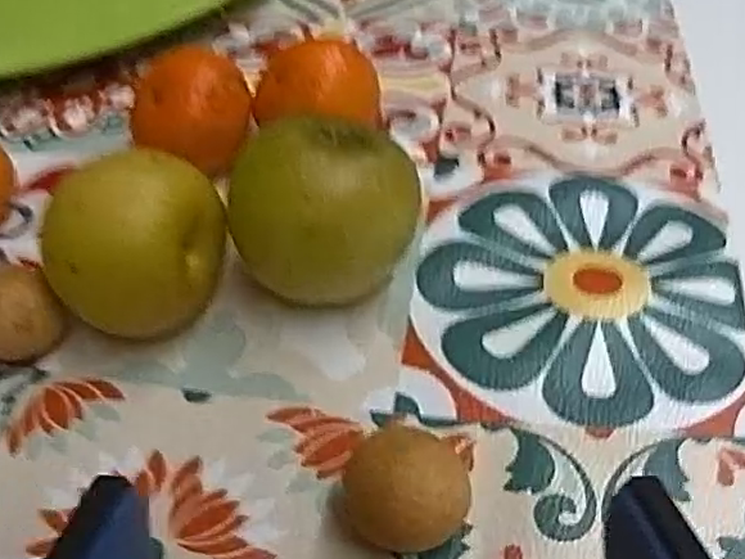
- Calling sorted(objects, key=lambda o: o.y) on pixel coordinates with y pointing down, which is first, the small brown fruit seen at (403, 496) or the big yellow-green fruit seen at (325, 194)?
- the big yellow-green fruit
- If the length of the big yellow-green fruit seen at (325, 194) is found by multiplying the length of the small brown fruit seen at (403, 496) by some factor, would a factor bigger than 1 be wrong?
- no
